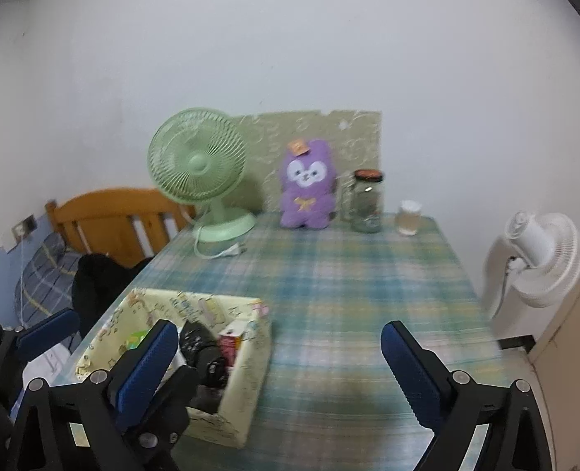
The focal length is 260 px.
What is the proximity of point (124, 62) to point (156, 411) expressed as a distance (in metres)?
0.94

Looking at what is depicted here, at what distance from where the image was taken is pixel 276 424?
0.769 ft

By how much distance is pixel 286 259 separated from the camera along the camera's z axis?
530 millimetres

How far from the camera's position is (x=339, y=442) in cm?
20.7

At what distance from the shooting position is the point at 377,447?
0.19 meters

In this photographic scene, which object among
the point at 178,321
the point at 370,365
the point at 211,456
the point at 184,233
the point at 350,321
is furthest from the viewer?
the point at 184,233

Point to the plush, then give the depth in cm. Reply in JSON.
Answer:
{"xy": [308, 188], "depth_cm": 59.7}

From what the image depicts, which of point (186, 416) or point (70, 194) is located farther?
point (70, 194)

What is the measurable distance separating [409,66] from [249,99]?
0.43m

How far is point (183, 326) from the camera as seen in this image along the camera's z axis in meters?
0.32

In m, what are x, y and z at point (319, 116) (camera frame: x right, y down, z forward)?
(0.077, -0.304, 0.601)

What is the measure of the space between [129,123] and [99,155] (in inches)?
8.38

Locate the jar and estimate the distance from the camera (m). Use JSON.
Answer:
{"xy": [368, 201], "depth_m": 0.567}

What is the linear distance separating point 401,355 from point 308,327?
0.29 meters

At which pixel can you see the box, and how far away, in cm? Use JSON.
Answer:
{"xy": [248, 381], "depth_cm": 22.1}

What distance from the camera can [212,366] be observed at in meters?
0.23

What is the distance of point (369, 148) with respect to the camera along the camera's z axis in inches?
24.33

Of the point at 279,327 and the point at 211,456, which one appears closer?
the point at 211,456

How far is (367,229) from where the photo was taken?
1.951 ft

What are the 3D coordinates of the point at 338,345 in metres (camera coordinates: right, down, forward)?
(0.069, 0.153, 0.332)
